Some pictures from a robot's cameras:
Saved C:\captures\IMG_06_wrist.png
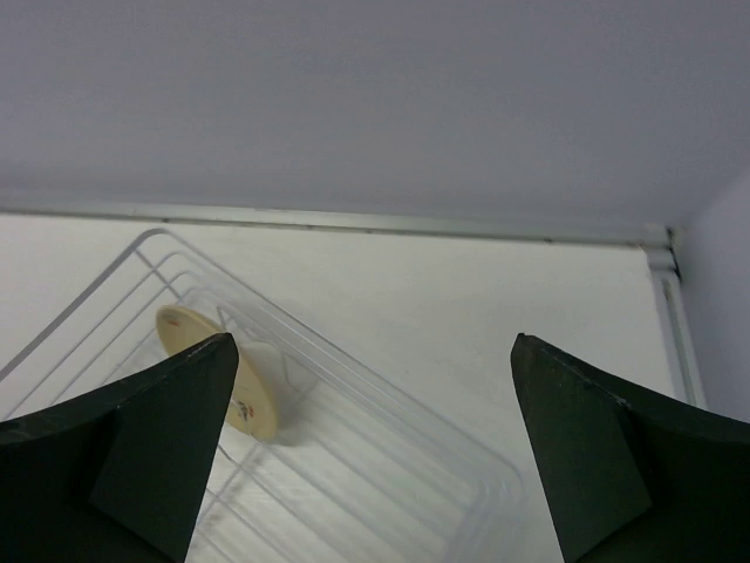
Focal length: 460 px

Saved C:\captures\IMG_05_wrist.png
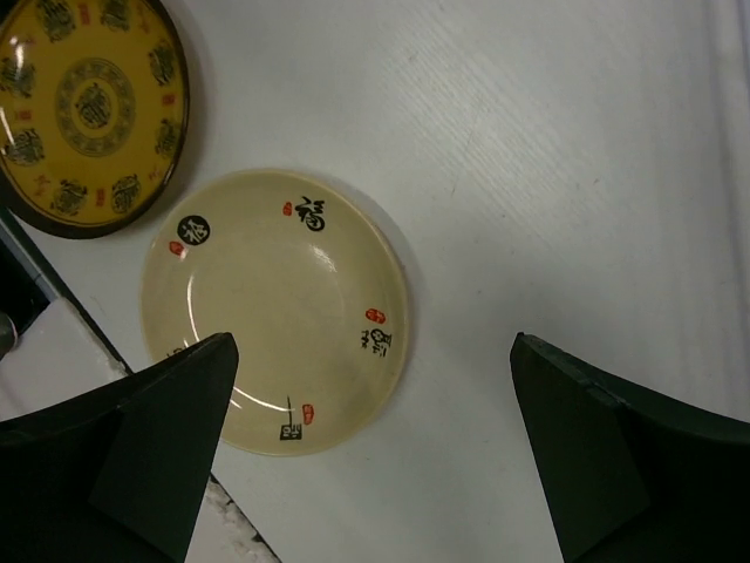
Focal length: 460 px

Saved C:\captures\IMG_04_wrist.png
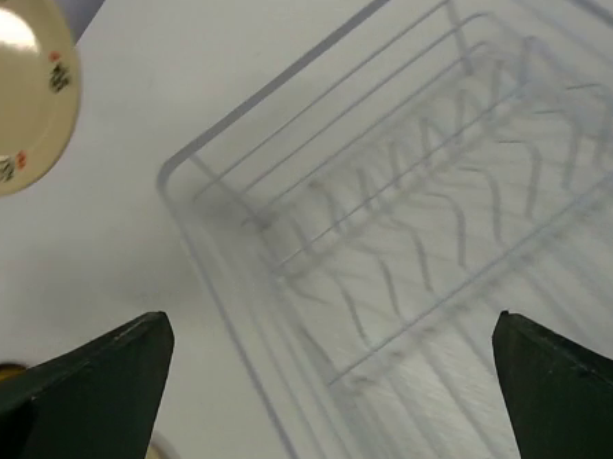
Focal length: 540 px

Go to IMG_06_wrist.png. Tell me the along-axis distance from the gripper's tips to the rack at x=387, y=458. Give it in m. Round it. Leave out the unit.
0.08
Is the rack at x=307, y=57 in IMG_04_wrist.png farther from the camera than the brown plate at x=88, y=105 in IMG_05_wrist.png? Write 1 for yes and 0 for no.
1
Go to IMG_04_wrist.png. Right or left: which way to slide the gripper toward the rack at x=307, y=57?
left
